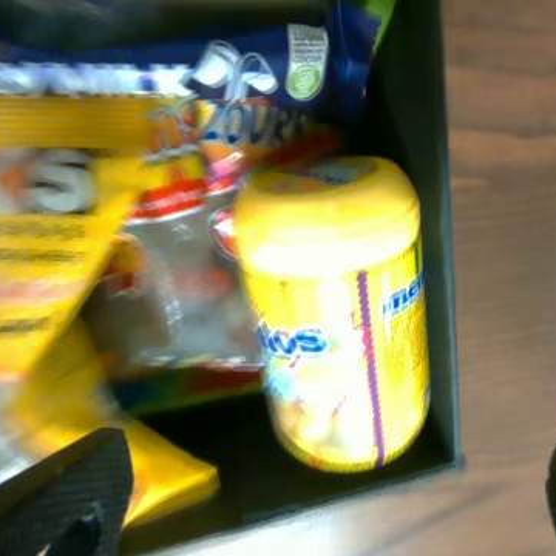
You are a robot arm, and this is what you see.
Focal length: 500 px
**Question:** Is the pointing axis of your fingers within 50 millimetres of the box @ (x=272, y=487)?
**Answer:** no

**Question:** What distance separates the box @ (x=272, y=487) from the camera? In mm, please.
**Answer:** ~171 millimetres

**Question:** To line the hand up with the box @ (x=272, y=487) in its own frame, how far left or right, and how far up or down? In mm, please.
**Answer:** left by 21 millimetres; down by 67 millimetres

